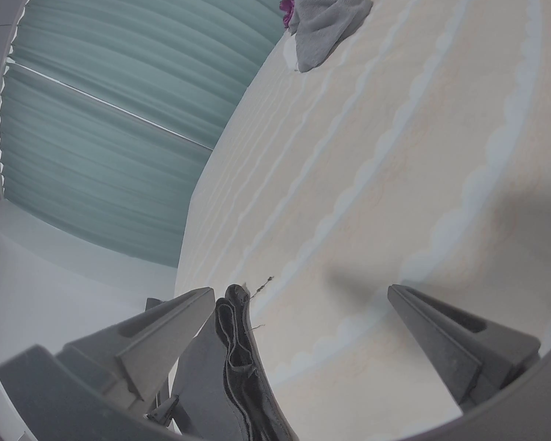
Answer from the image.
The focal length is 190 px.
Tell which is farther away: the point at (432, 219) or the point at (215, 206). The point at (215, 206).
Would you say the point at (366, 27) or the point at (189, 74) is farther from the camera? The point at (189, 74).
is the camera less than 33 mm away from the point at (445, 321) No.
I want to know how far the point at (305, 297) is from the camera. About 154 mm.
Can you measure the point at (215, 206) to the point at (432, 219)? About 520 mm.
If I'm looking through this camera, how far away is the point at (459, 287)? About 66 mm.
